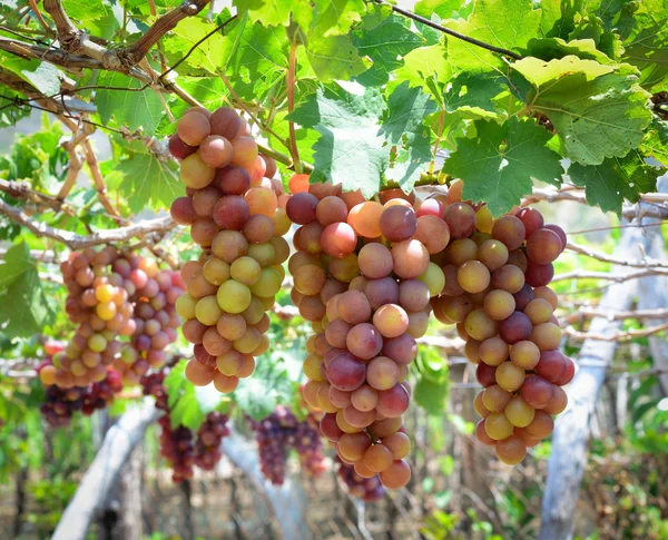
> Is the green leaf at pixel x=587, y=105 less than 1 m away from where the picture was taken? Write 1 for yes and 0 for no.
1
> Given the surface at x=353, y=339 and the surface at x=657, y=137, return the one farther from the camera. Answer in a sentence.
It would be the surface at x=657, y=137.
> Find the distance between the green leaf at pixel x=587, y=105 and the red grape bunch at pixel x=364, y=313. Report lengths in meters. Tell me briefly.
Best guess: 0.226 m.
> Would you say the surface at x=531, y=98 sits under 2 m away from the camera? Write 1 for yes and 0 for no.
1
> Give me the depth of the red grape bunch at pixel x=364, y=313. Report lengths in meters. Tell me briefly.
About 0.626 m from the camera.
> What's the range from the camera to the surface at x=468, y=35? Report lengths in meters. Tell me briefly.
Roughly 0.693 m from the viewpoint.
